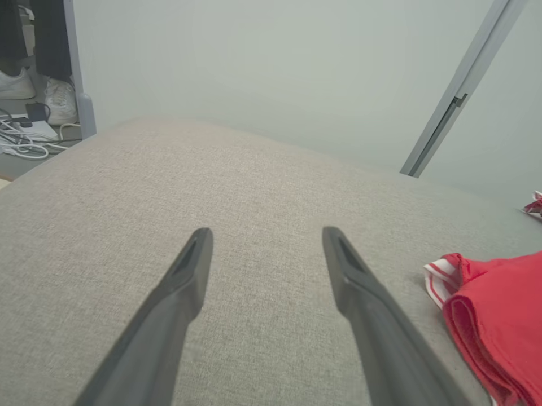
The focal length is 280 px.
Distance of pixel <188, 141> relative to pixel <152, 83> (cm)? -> 46.9 cm.
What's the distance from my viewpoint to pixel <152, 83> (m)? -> 0.777 m.
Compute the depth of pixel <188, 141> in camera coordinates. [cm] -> 42.6 cm.
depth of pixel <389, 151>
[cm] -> 78.6 cm.
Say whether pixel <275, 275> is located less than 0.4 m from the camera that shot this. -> Yes.
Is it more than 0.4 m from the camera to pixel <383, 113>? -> Yes.
